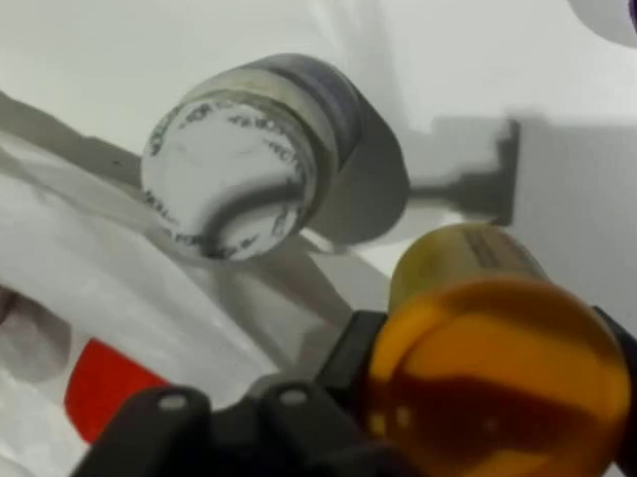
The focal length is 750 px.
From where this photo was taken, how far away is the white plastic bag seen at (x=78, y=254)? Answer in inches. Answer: 8.4 in or so.
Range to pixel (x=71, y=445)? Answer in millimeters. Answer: Pixel (x=71, y=445) sits about 308 mm away.
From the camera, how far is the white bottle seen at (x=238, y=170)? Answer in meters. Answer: It's 0.175 m away.
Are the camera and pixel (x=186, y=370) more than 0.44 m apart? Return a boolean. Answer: False
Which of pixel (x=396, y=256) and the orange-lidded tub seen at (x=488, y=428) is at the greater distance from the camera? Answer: Pixel (x=396, y=256), I'd say.
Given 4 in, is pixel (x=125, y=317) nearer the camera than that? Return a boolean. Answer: False
